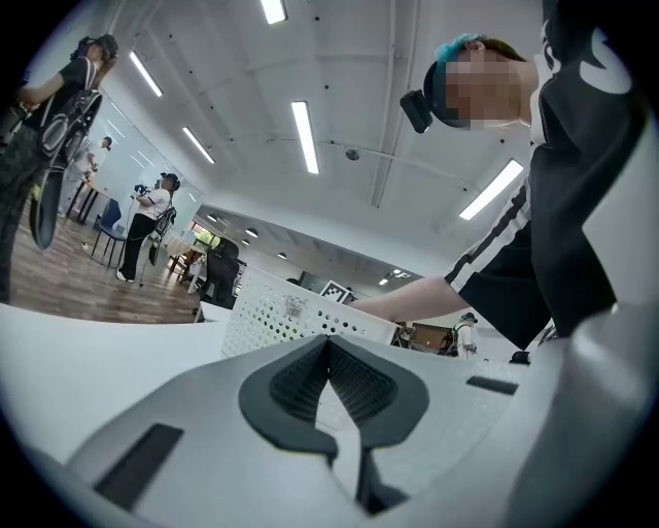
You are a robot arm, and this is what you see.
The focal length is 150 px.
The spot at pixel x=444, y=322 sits 11 feet from the camera.
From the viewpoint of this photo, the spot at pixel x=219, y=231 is 21 feet away.
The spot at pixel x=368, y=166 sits 9 feet from the camera.
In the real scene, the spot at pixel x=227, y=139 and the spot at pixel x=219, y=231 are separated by 14 feet, point to point.
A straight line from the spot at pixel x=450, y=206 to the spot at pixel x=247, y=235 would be 23 feet long.
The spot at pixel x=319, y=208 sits 12 feet from the camera.
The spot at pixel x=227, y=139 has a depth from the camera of 10 feet.
